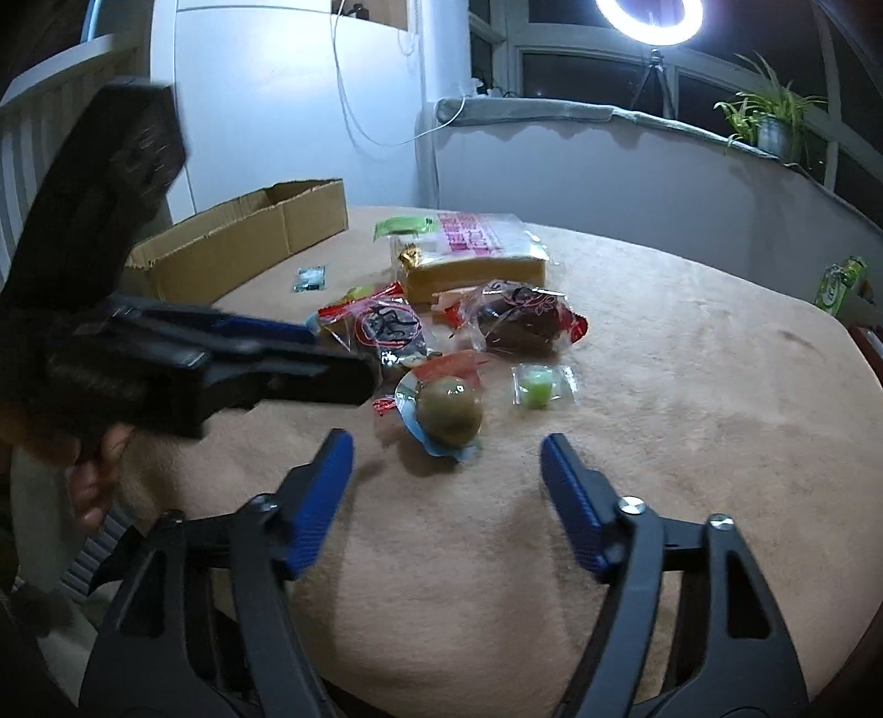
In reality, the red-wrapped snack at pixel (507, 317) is 0.039 meters wide.
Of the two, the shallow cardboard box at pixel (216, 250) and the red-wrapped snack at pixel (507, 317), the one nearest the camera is the red-wrapped snack.
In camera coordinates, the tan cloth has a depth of 0.087 meters.
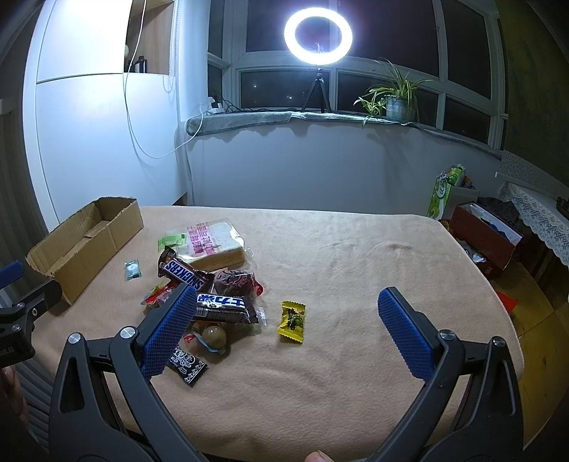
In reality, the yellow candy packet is 0.024 meters wide.
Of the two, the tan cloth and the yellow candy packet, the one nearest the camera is the tan cloth.
